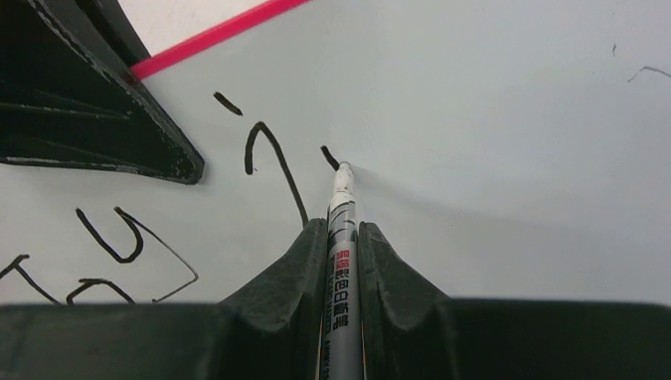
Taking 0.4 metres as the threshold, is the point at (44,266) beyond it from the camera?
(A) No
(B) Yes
(A) No
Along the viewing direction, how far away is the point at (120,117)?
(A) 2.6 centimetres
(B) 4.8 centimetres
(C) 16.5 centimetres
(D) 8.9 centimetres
(C) 16.5 centimetres
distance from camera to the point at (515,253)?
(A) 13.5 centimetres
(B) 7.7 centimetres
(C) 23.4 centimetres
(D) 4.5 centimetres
(C) 23.4 centimetres
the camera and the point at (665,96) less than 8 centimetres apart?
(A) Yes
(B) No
(B) No
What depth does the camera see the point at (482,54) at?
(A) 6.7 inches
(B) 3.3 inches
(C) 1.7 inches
(A) 6.7 inches
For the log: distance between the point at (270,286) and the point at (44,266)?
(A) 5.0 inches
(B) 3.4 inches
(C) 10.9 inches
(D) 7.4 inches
(D) 7.4 inches
